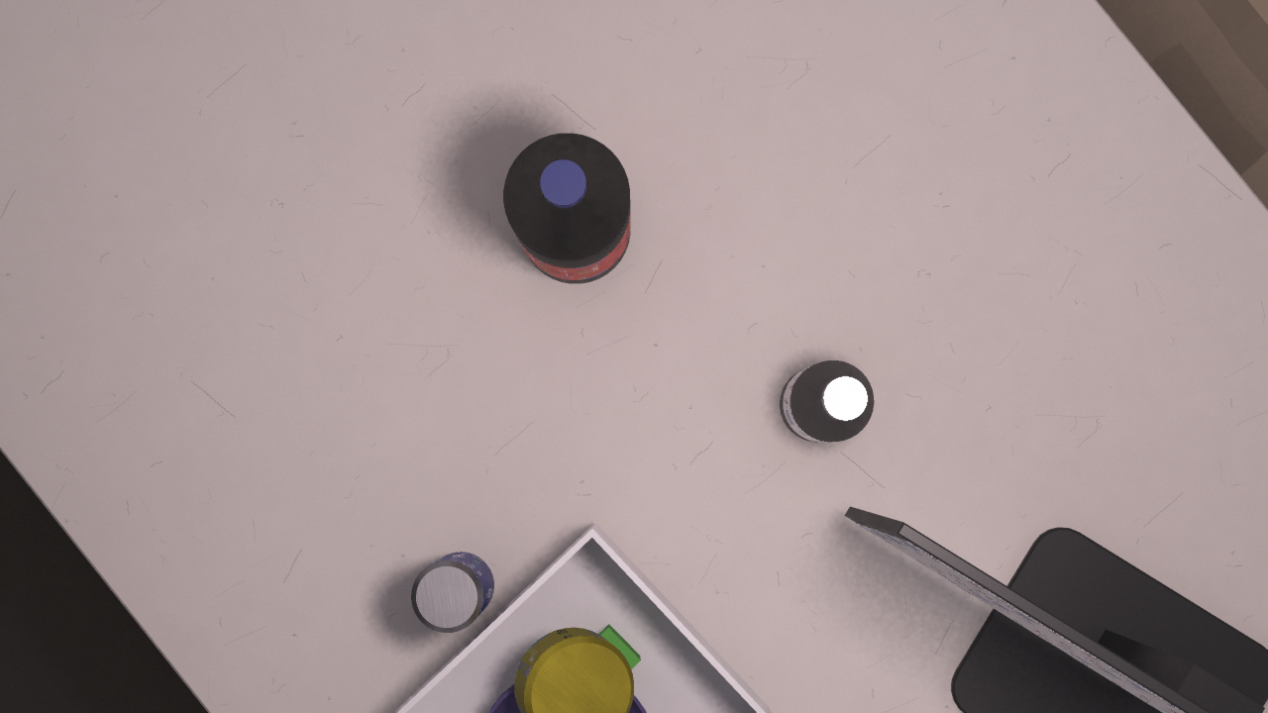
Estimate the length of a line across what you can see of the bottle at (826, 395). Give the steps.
True span ≈ 5.8 cm
Opposite edges: (826, 360), (826, 441)
Span in pixels = 441 − 360 = 81 px
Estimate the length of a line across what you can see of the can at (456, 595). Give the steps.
True span ≈ 5.1 cm
Opposite edges: (427, 566), (477, 616)
Span in pixels = √((477 − 427)² + (616 − 566)²) = 71 px
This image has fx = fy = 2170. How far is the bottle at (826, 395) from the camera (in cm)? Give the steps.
Distance = focal length × true span / span in pixels = 2170 × 5.8 / 81 = 155.4 cm
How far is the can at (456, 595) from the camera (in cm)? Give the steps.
Distance = focal length × true span / span in pixels = 2170 × 5.1 / 71 = 155.9 cm
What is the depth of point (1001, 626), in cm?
170.9
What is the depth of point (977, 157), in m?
1.73
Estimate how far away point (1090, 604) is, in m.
1.71
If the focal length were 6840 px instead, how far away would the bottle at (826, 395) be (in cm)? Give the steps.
Distance = focal length × true span / span in pixels = 6840 × 5.8 / 81 = 489.8 cm
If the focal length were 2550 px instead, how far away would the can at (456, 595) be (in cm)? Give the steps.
Distance = focal length × true span / span in pixels = 2550 × 5.1 / 71 = 183.2 cm
